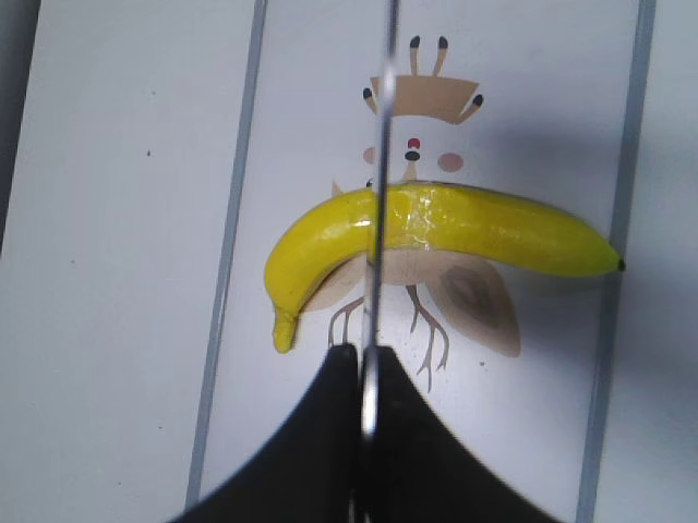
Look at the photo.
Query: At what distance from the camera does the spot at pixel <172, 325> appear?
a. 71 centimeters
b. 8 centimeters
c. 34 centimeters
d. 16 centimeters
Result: c
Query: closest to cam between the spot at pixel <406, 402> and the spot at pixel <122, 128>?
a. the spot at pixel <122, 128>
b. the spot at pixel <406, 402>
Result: b
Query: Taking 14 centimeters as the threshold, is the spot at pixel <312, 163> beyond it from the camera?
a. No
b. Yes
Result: b
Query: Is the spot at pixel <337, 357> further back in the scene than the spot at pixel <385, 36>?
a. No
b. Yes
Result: a
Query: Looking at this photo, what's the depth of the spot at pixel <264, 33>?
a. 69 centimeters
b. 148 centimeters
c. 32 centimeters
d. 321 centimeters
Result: c
